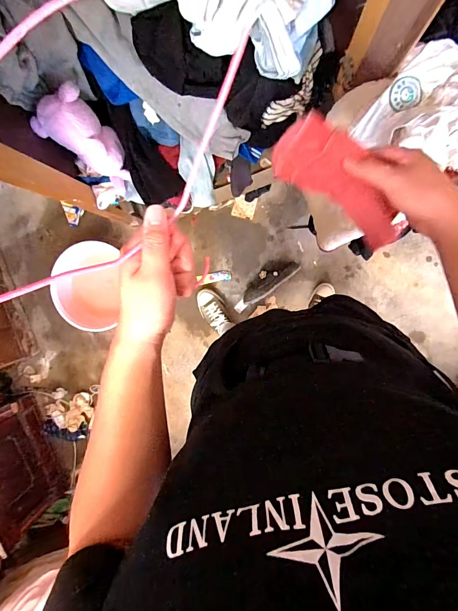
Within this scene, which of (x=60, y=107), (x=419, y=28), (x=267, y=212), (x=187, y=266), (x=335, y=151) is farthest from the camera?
(x=267, y=212)

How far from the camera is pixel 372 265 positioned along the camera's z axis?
4.503 feet

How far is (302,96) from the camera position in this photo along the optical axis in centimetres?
83.3

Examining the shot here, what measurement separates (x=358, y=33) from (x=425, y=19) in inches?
8.37

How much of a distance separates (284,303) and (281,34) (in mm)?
929

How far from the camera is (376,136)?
64.9cm

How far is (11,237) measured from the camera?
4.940 ft

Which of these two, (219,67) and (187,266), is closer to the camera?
(187,266)

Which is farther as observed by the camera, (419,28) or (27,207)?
(27,207)

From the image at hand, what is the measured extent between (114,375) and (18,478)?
1.365m

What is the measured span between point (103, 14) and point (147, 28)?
94mm

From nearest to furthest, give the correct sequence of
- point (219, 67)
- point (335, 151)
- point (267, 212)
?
1. point (335, 151)
2. point (219, 67)
3. point (267, 212)

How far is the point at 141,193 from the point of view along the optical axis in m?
0.965

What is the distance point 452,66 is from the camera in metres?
0.623

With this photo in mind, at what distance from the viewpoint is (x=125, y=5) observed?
0.688m

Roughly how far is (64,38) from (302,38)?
0.502 metres

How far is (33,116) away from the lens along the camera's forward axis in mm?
797

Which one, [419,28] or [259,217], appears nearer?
[419,28]

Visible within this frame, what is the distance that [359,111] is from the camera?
651mm

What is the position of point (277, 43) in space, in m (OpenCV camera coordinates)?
(0.090, -0.492, 0.640)

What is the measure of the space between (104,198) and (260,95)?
1.644ft

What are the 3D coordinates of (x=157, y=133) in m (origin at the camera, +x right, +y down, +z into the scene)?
(-0.188, -0.450, 0.891)

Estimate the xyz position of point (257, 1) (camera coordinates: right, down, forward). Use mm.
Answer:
(51, -535, 600)
